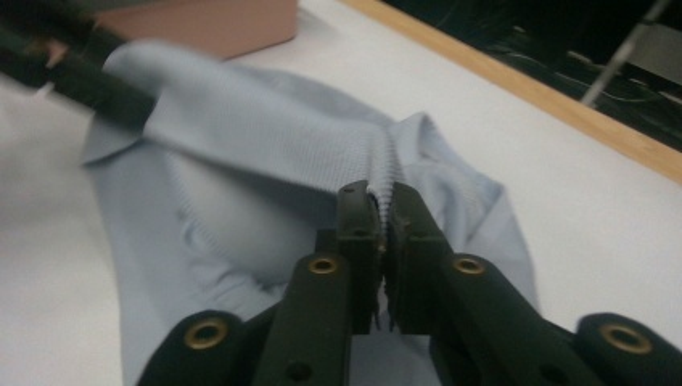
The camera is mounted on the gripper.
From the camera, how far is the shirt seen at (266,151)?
About 16.0 cm
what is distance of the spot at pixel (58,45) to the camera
About 18.3 cm
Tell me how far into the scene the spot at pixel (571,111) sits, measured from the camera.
About 41.4 cm
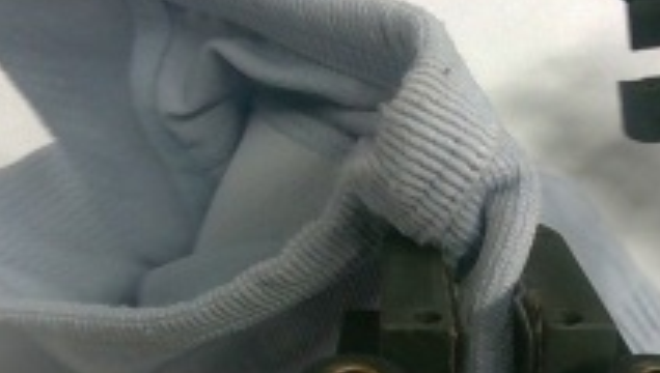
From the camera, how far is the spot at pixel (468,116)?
About 9.4 cm
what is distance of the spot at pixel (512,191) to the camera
About 9.5 cm
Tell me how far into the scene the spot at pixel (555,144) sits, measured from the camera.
About 31.9 cm
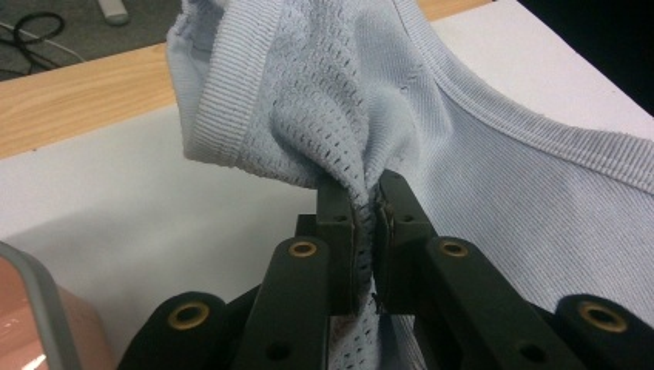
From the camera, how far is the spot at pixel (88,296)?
About 21.1 cm
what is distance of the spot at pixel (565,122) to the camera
About 37.7 cm
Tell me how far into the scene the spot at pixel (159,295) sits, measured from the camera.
About 21.9 cm
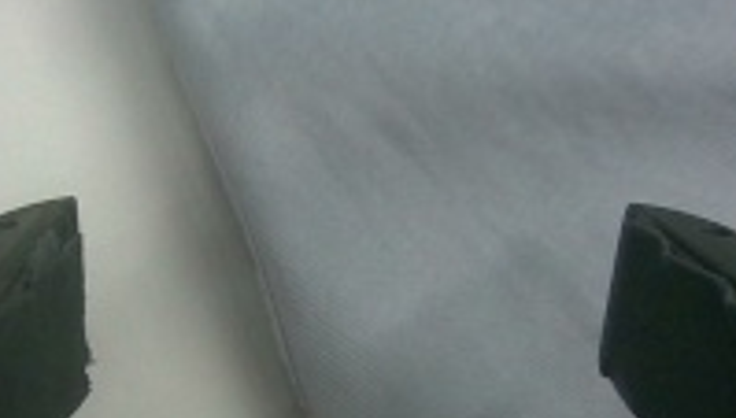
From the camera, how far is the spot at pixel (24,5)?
About 18.2 cm
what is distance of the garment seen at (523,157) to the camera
About 17.7 cm
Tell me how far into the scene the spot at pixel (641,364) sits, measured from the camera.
About 9.7 cm
